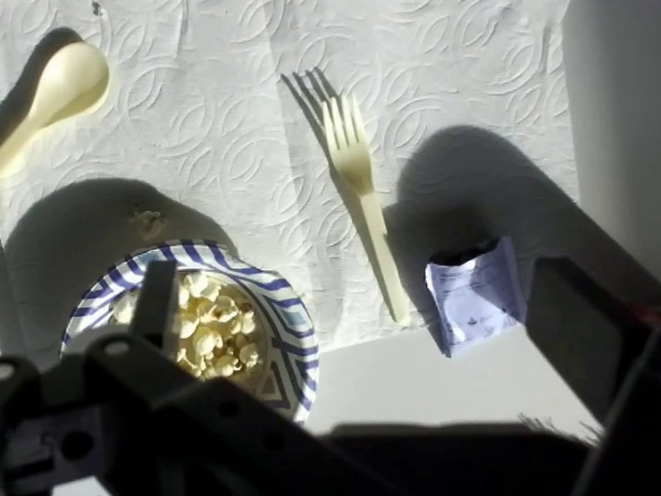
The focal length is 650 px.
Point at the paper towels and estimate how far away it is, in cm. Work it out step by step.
Pixel: (444, 23)
Edge pixels: (24, 166), (563, 68)
Span in the image = √((563 − 24)² + (166 − 68)²) = 548 px
True span ≈ 33.3 cm
Distance = focal length × true span ÷ span in the image = 650 × 33.3 ÷ 548 = 39.5 cm
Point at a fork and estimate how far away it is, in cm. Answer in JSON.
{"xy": [368, 205], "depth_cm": 39.9}
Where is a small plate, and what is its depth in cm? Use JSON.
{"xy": [288, 318], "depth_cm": 37.5}
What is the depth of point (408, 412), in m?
0.424
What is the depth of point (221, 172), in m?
0.396
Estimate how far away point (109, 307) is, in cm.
37.8
